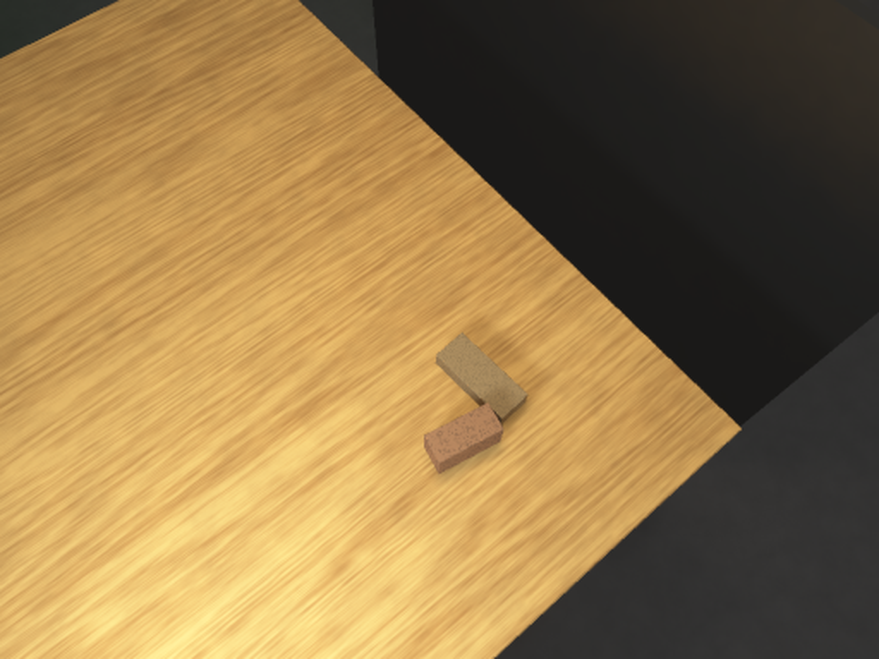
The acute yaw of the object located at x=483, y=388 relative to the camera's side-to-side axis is 46°.
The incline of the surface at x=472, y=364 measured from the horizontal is 0°.
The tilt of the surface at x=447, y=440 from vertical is 90°.
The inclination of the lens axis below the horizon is 64°.
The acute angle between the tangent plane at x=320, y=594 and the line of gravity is 90°.
